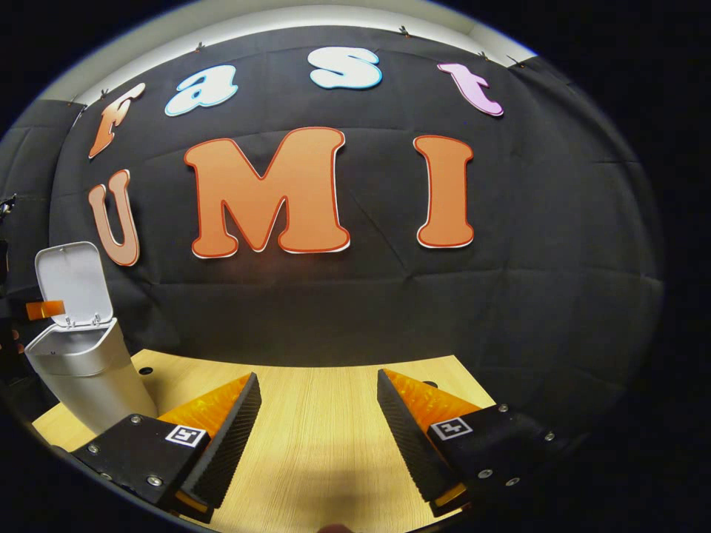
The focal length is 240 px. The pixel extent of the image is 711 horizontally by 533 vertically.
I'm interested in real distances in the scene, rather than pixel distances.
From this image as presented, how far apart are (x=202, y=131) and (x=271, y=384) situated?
75.6cm

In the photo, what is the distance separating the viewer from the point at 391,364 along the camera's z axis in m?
0.630

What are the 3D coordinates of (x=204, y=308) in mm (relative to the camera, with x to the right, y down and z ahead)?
(-386, 123, 506)

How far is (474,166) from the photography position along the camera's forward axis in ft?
1.595

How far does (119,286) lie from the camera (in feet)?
1.447

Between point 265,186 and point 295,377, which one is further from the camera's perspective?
point 295,377

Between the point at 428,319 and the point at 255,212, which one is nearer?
the point at 255,212

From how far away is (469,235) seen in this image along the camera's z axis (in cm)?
52.9

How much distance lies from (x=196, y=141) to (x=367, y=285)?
1.882 ft

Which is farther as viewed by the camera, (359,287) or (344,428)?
(359,287)

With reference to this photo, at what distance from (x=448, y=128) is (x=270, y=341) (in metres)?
0.773

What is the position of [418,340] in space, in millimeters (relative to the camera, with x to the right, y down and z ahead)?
(182, 228, 614)

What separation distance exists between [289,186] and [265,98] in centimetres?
28.1

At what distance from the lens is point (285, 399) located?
461 millimetres

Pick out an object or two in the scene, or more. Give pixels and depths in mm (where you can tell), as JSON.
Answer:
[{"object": "table", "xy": [316, 443], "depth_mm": 329}, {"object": "bin", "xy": [89, 366]}]

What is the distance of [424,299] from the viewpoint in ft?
1.869

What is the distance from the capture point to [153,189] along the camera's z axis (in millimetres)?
401

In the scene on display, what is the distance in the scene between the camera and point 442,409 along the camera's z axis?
90mm
